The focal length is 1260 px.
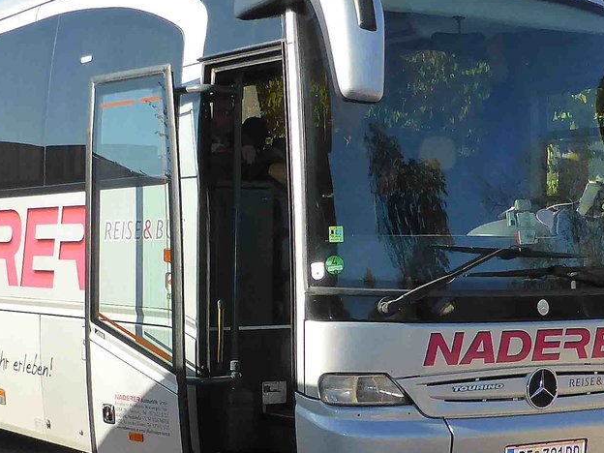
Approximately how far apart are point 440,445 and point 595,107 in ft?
7.77

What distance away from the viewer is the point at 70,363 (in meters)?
8.78

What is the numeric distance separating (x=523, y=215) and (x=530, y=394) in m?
1.01

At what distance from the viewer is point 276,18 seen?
7178 mm

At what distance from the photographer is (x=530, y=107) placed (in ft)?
24.3

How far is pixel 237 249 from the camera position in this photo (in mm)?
7653

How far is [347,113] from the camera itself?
6.95 meters

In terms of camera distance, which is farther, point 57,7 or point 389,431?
point 57,7

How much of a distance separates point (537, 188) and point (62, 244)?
138 inches

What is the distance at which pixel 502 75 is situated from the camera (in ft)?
24.2

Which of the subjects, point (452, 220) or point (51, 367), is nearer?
point (452, 220)

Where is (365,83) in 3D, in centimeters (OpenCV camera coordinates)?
(29, -66, 591)

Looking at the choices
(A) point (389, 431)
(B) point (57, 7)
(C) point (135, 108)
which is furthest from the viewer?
(B) point (57, 7)

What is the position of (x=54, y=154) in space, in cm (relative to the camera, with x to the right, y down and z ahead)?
(-182, -53, 922)

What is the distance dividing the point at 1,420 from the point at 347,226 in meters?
4.36

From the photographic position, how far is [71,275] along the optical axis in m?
8.80

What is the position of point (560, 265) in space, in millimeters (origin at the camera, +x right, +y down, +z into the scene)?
(1471, 224, 7250)

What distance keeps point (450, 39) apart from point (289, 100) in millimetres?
1022

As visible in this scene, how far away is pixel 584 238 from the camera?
24.3 feet

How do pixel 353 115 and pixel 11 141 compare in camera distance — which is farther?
pixel 11 141

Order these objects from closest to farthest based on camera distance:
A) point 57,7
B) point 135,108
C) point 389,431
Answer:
point 389,431
point 135,108
point 57,7

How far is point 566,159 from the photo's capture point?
7470 millimetres

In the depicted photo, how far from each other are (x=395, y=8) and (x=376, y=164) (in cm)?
91
